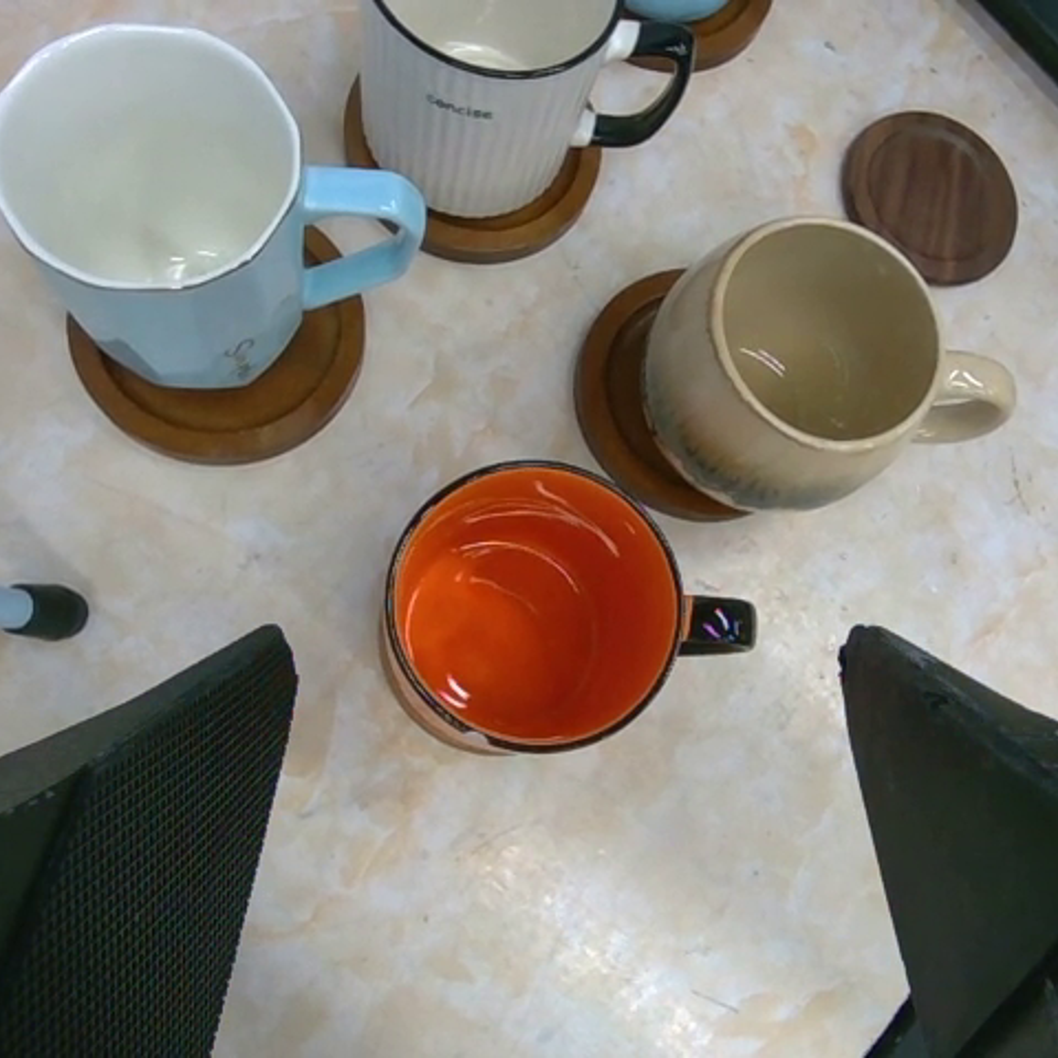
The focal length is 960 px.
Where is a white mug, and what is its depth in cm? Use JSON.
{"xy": [157, 188], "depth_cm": 32.3}
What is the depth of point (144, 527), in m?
0.35
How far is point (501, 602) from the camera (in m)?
0.36
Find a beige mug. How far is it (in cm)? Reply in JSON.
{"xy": [801, 375], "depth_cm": 37.9}
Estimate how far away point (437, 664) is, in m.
0.35
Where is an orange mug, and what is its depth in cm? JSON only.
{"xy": [541, 616], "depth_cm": 36.0}
